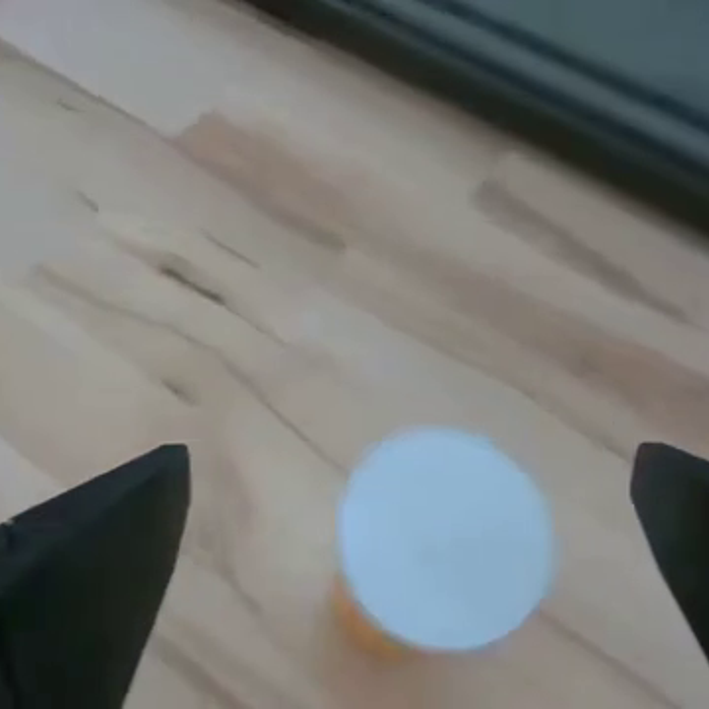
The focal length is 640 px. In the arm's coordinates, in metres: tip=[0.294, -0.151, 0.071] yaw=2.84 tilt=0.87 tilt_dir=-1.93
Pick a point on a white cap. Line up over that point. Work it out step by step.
White cap: at (444, 520)
Going straight down, the gripper lands at: (396, 503)
Gap right in the image: about 0.009 m
Gap up in the image: about -0.003 m
Image right, in the arm's axes = (cos(yaw), sin(yaw)) = (cos(2.84), sin(2.84)) = (-0.955, 0.297)
Image up, in the arm's axes = (-sin(yaw), cos(yaw)) = (-0.297, -0.955)
Move = gap right * image right + gap up * image up = 0.009 * (-0.955, 0.297) + (-0.003) * (-0.297, -0.955) = (-0.008, 0.006) m
Goal = tip + move = (0.294, -0.151) + (-0.008, 0.006) = (0.286, -0.145) m
Distance to move = sqrt((-0.008)^2 + 0.006^2) = 0.010 m
Already lined up (within 0.02 m)? 0.010 < 0.02, so yes
